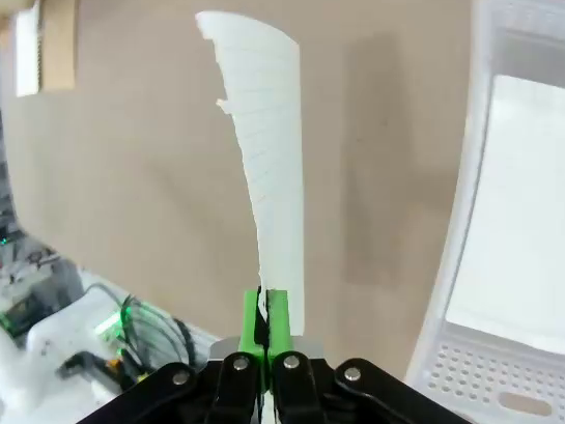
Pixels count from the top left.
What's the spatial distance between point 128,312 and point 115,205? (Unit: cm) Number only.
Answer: 43.6
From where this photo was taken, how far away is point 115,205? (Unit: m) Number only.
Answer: 0.520
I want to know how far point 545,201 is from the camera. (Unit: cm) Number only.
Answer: 23.2
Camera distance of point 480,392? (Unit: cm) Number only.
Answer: 24.5
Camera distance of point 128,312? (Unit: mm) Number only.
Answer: 848
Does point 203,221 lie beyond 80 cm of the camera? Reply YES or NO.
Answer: NO
